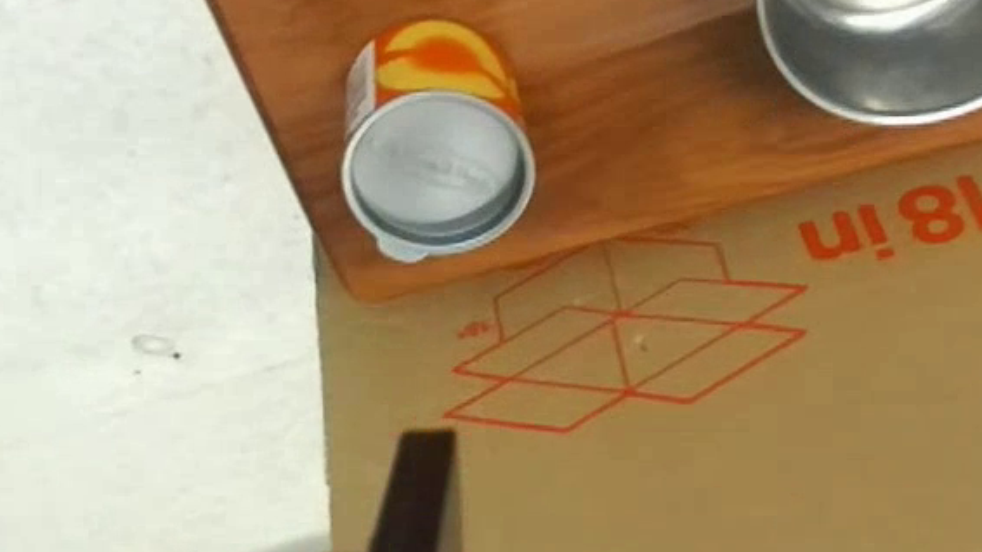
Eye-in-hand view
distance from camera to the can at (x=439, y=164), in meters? ~0.438 m.
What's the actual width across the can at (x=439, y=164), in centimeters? ~6.4 cm.
